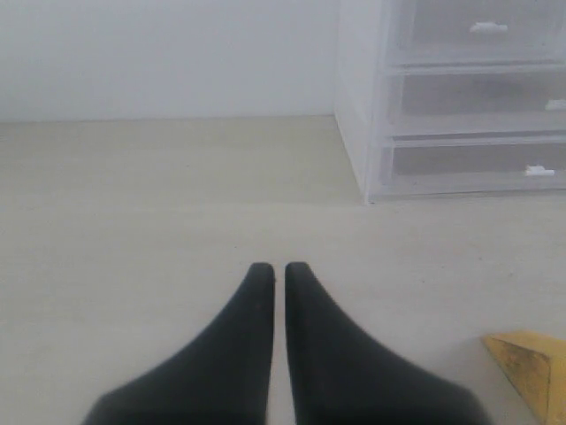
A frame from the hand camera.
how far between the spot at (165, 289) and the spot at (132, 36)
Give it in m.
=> about 0.393 metres
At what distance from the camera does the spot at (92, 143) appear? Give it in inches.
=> about 24.2 inches
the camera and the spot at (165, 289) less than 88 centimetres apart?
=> yes
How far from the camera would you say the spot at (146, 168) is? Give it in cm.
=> about 55.0 centimetres
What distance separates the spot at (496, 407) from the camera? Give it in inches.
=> about 11.0 inches
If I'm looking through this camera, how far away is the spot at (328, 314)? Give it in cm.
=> about 8.6 centimetres
